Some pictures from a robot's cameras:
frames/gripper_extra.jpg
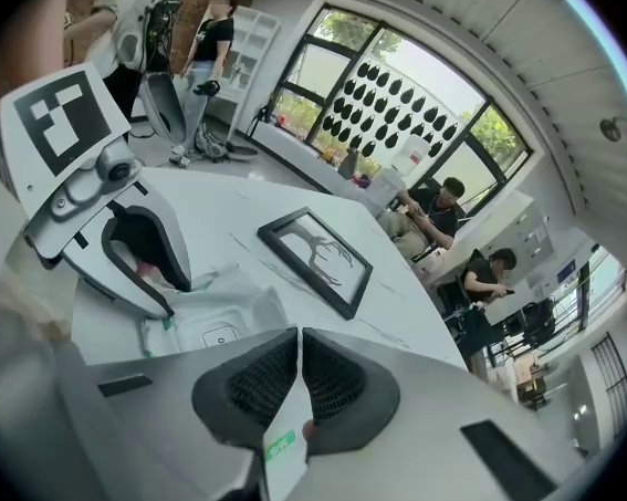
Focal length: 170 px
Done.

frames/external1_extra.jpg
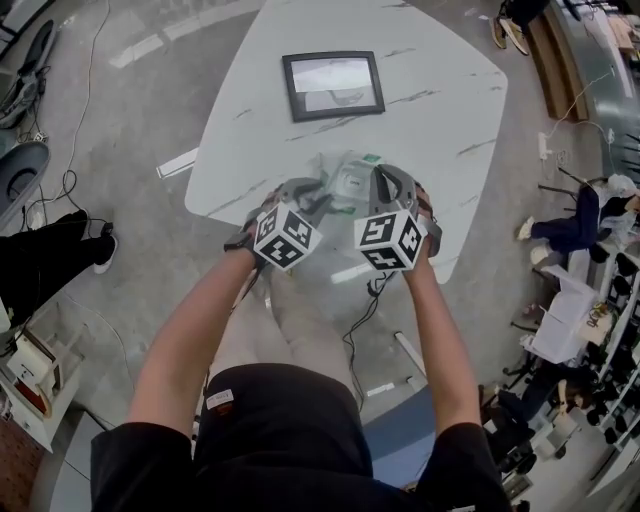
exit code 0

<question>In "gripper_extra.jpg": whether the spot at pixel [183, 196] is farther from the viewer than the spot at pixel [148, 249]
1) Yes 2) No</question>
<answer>1)</answer>
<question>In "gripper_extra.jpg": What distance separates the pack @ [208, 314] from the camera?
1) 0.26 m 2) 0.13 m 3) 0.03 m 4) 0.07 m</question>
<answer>2)</answer>
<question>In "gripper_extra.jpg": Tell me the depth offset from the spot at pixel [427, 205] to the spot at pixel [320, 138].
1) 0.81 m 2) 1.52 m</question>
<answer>1)</answer>
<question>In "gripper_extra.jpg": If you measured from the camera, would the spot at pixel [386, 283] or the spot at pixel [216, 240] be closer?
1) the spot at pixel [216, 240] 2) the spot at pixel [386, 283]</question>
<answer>1)</answer>
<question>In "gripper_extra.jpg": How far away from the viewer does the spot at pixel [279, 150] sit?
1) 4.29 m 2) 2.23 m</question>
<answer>2)</answer>
